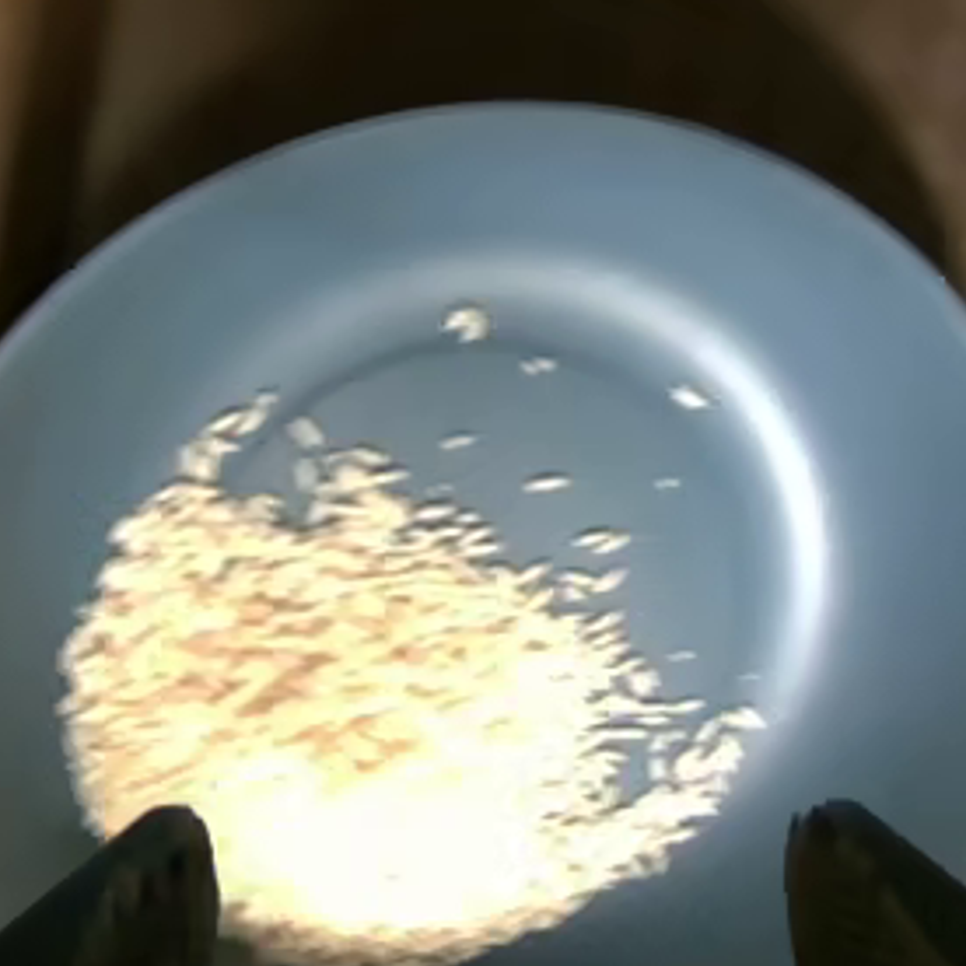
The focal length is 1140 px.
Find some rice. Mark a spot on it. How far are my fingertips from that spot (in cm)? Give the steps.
Where the fingertips would meet: pixel (494, 862), depth ≈ 9.5 cm
Rice: pixel (393, 701), depth ≈ 22.7 cm
Ahead = object depth - fingertip depth = 22.7 - 9.5 = 13.2 cm
Right of the fingertips ≈ -2.1 cm
Down from the fingertips ≈ 1.4 cm
Straight-line distance = √(ahead² + right² + down²) = √(13.2² + (-2.1)² + 1.4²) = 13.4 cm
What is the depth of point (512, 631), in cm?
23.1
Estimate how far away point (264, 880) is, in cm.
23.0
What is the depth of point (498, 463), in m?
0.22
